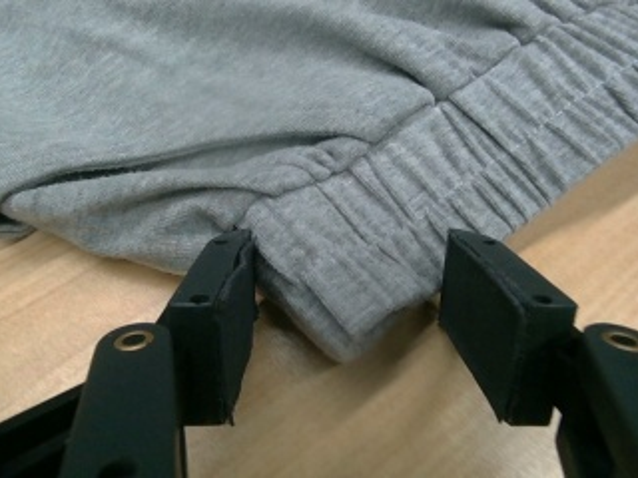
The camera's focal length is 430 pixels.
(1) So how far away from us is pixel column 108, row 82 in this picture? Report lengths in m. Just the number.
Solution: 0.150
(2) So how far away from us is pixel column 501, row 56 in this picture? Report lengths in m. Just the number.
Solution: 0.150
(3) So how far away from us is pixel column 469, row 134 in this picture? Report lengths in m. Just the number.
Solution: 0.124
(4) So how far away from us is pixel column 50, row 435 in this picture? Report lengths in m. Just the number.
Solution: 0.062
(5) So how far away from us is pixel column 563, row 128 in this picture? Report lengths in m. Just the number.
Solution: 0.129
